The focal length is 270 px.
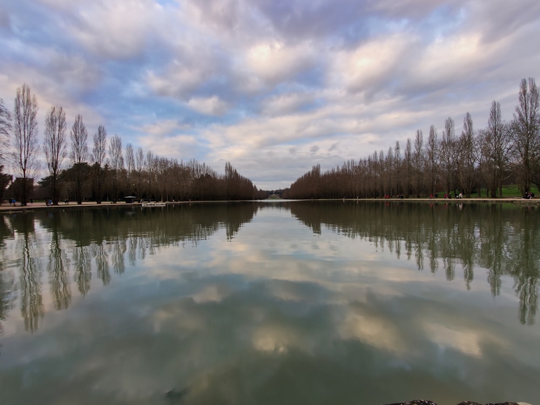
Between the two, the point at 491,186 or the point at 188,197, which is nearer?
the point at 491,186

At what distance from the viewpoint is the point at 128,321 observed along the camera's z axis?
12.6ft

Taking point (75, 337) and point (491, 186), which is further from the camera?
point (491, 186)

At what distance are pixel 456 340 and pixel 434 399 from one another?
125 centimetres

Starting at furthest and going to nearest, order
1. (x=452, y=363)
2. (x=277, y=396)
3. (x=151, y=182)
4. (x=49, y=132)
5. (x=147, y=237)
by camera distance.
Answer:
(x=151, y=182)
(x=49, y=132)
(x=147, y=237)
(x=452, y=363)
(x=277, y=396)

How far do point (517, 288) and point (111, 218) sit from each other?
22.6m

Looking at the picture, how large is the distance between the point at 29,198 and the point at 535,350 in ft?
209

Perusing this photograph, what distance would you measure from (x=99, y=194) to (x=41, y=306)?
158ft

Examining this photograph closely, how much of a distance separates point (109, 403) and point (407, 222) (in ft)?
50.6

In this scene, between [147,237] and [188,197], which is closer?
[147,237]

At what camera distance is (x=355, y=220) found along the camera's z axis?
17.0 metres

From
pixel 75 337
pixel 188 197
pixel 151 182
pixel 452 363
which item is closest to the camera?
pixel 452 363

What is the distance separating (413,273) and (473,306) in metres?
1.67

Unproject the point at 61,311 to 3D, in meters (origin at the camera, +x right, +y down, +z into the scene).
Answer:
(-3.28, 1.71, 4.21)

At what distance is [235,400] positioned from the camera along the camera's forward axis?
92.7 inches

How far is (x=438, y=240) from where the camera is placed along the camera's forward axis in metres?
9.23

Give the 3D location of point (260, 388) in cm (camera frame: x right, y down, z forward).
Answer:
(-9, 172, 248)

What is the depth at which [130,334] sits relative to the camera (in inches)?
138

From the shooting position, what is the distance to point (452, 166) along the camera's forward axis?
151 ft

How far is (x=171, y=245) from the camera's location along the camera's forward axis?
30.7 feet

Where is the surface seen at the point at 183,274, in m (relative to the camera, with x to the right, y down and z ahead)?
(-1.95, 1.61, 6.05)

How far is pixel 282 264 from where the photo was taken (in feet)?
22.0

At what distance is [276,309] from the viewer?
163 inches
